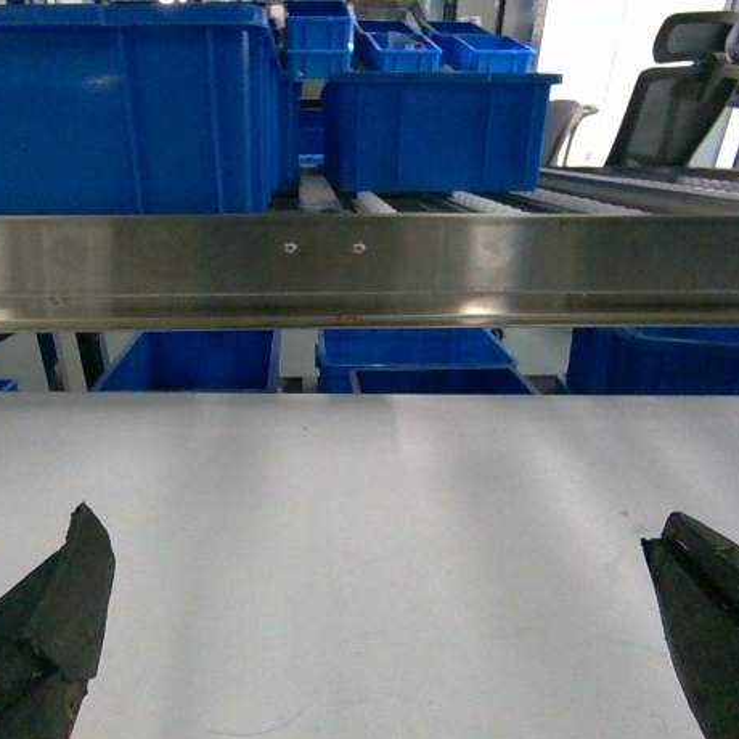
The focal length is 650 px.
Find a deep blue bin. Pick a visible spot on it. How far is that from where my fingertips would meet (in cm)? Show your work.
Where the fingertips would meet: pixel (381, 548), depth ≈ 10.0 cm
Deep blue bin: pixel (412, 132), depth ≈ 96.1 cm
Forward = object depth - fingertip depth = 96.1 - 10.0 = 86.1 cm
Right of the fingertips ≈ 12.0 cm
Down from the fingertips ≈ -42.2 cm
Straight-line distance = √(forward² + right² + down²) = √(86.1² + 12.0² + (-42.2)²) = 96.6 cm
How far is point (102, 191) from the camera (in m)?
0.531
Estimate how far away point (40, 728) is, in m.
0.083
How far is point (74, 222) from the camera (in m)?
0.524
